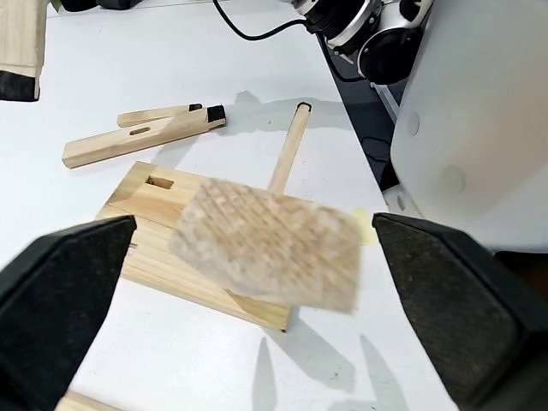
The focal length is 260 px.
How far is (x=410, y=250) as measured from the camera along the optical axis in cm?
7.6

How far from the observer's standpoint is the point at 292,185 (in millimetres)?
336

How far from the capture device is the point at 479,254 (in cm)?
6.0

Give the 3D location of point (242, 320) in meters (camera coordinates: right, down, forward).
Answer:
(-0.027, 0.097, 0.239)

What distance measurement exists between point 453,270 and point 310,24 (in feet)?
1.161

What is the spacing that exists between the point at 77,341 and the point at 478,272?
0.098 meters

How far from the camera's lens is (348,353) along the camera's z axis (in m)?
0.222

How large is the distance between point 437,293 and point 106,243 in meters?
0.095

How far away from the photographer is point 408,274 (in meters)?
0.078

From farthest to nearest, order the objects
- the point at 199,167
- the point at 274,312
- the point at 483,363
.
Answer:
the point at 199,167 > the point at 274,312 > the point at 483,363

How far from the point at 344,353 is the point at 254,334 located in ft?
0.260

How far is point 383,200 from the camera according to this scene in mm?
324

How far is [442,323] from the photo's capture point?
6.4cm

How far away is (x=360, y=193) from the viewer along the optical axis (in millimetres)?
331

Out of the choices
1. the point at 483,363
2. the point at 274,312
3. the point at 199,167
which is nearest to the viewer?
the point at 483,363

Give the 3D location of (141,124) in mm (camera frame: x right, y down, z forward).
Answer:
(-189, -133, 379)

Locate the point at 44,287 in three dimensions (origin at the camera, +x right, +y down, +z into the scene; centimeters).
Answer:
(-5.2, 1.6, 5.9)

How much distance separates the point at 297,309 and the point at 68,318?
20.0 centimetres

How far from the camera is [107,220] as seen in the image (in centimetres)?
8.5

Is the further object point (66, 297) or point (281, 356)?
point (281, 356)

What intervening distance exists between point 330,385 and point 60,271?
0.216 meters

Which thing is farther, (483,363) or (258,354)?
(258,354)
